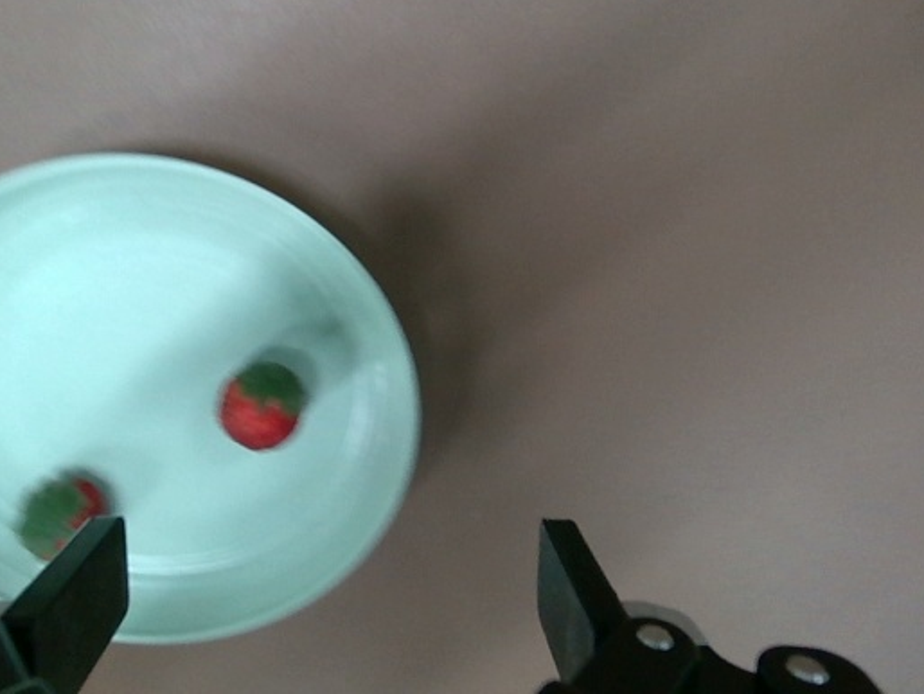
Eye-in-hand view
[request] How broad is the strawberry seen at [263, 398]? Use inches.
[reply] 1.2 inches.
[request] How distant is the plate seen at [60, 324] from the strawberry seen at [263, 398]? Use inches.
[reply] 3.2 inches.
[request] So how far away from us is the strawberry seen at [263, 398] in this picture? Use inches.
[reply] 9.8 inches.
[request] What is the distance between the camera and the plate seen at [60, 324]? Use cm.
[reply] 25.9 centimeters.
